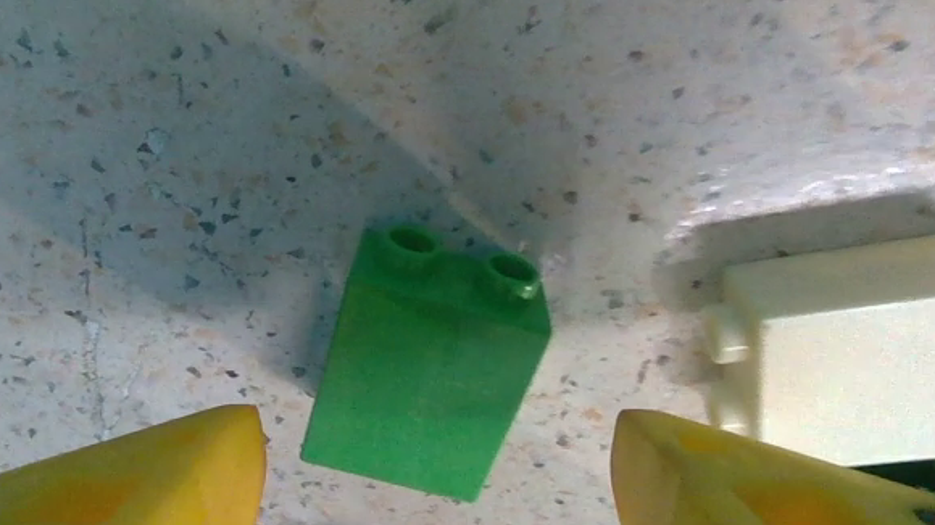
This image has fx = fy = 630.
### Move the cream lego near (840, 350), not the camera: which way, horizontally, gets it centred in the image?
Left.

### In this photo, with respect to the cream lego near (840, 350), does the small green lego near (428, 382) appear left or right?
Left.

### Is the measured width of the small green lego near (428, 382) above 70mm? Answer yes or no.
No.

